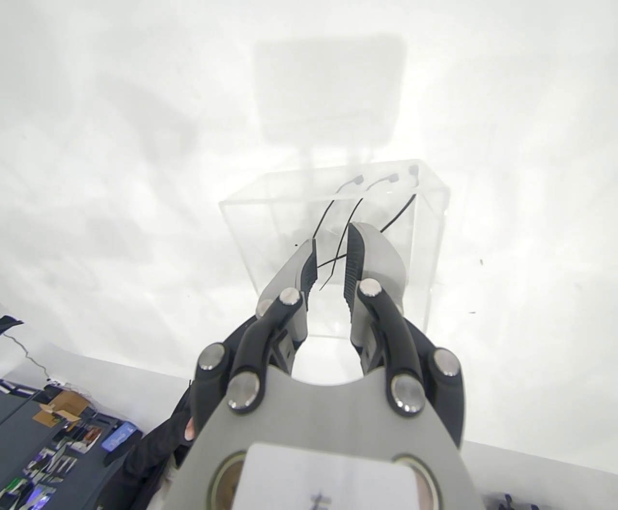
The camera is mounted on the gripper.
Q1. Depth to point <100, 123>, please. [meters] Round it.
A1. 0.13m

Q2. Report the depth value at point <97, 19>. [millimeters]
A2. 101mm

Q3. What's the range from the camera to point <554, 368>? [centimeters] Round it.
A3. 17cm

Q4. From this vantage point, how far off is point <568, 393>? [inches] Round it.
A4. 7in

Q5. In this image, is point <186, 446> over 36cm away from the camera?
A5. yes

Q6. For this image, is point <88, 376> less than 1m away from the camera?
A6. no

